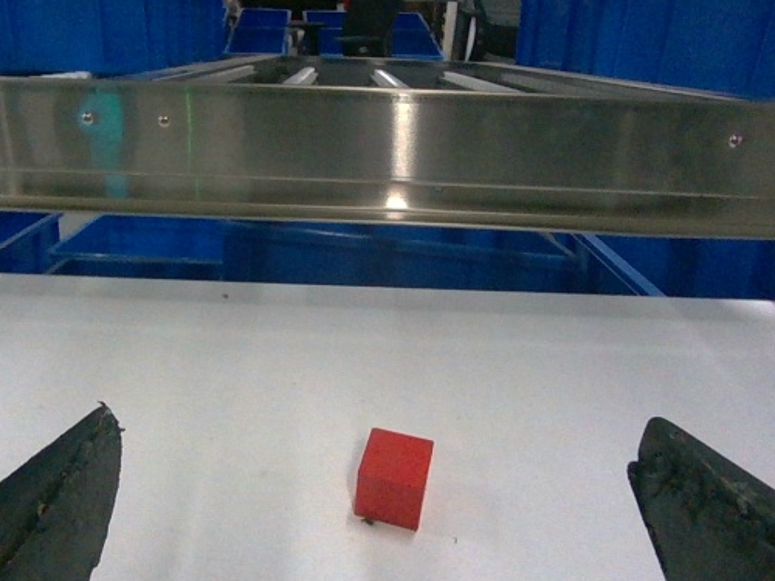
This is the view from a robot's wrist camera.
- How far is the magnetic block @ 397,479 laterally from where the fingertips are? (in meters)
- 0.03 meters to the right.
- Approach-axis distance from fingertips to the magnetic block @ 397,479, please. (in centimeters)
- About 15 centimeters.
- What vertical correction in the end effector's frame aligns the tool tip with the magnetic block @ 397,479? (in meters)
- 0.17 meters down.
